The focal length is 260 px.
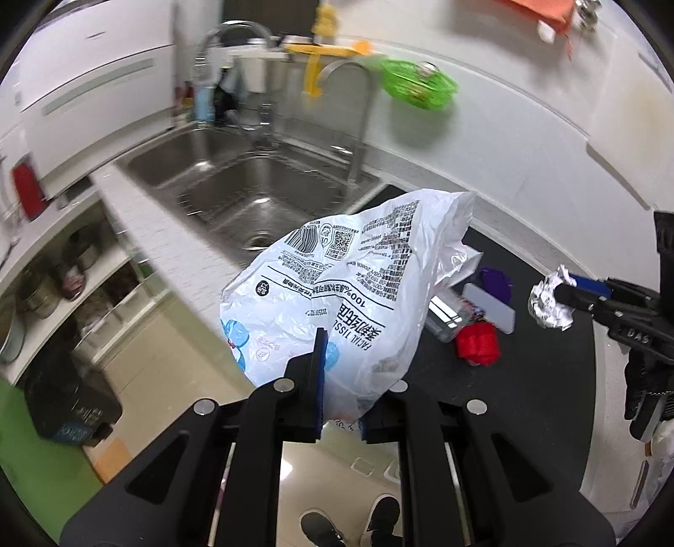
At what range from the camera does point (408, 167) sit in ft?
1.902

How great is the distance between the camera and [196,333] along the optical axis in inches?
43.66

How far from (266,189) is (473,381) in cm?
65.6

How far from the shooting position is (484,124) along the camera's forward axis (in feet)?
1.372

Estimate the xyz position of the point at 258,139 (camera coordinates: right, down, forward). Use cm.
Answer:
(-20.3, -34.5, 58.9)

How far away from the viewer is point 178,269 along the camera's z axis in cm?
34.6

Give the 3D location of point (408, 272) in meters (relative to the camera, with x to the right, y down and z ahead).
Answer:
(0.027, 0.000, 0.096)

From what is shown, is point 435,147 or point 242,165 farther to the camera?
point 242,165

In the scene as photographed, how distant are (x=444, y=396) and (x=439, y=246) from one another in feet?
0.871

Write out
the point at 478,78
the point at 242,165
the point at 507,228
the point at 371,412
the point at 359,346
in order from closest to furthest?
1. the point at 371,412
2. the point at 359,346
3. the point at 478,78
4. the point at 507,228
5. the point at 242,165

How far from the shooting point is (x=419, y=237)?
3.96 inches

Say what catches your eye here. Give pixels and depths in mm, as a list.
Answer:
- red wrapper [478, 345]: 288 mm
- paper ball [550, 301]: 169 mm
- white printed plastic bag [354, 286]: 109 mm
- green basket [417, 86]: 372 mm
- steel sink [253, 189]: 667 mm
- purple pouch [495, 280]: 415 mm

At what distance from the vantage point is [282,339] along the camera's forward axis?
0.134m

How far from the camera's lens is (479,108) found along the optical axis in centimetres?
40.2

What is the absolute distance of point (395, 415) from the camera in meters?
0.069

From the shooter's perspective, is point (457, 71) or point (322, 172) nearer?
point (457, 71)

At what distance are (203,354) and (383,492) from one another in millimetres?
1000

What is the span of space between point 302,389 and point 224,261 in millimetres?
337
